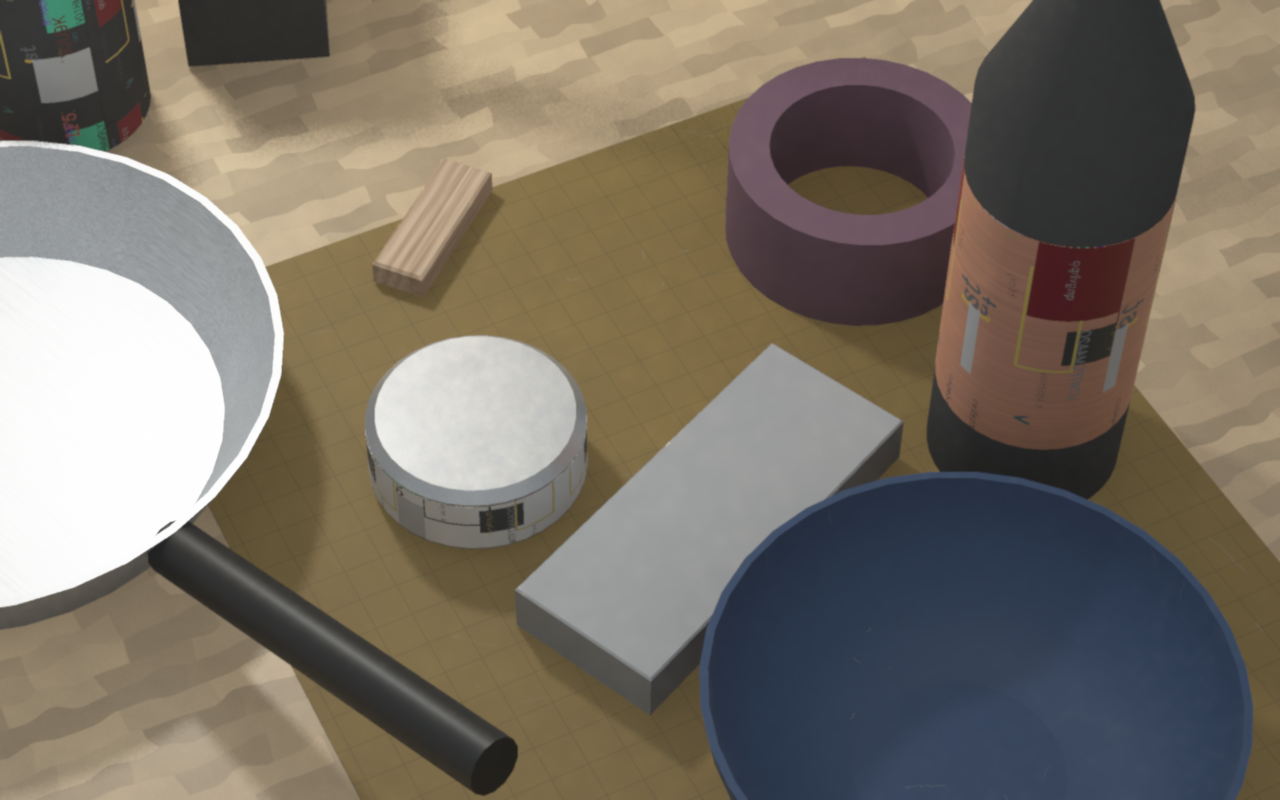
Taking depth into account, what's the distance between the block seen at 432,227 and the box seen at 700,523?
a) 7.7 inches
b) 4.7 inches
a
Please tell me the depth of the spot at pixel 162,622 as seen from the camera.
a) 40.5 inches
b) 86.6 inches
a
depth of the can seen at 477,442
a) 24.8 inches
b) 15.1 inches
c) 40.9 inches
c
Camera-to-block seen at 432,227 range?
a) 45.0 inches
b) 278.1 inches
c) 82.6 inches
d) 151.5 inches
a
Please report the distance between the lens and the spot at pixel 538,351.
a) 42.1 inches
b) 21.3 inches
a
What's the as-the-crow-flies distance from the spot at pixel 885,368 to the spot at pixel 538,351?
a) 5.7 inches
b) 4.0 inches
a
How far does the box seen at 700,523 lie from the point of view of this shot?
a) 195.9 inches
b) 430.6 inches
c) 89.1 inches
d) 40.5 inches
d
